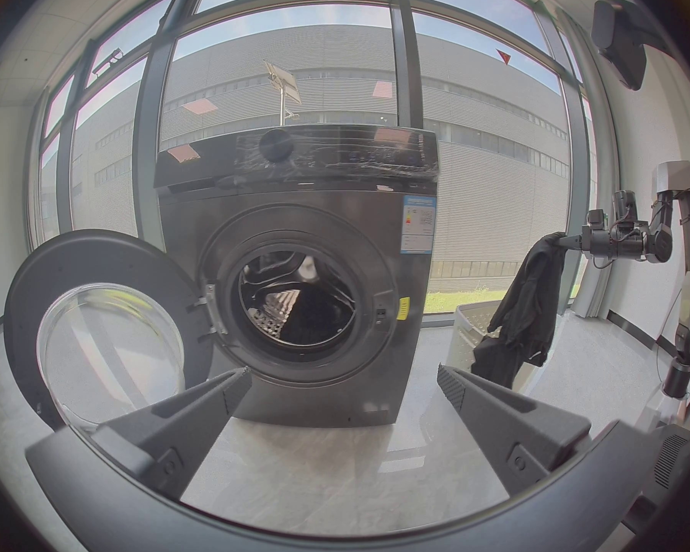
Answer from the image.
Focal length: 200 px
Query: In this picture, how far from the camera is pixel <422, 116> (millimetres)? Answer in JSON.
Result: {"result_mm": 699}
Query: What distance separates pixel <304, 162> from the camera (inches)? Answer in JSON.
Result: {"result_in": 12.0}
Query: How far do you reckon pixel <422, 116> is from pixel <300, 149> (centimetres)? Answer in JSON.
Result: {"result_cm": 76.0}
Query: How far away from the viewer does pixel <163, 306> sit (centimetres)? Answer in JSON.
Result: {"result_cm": 29.3}
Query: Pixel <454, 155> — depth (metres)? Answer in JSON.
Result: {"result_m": 0.841}
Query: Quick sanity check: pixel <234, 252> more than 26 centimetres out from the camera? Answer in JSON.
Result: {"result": true}
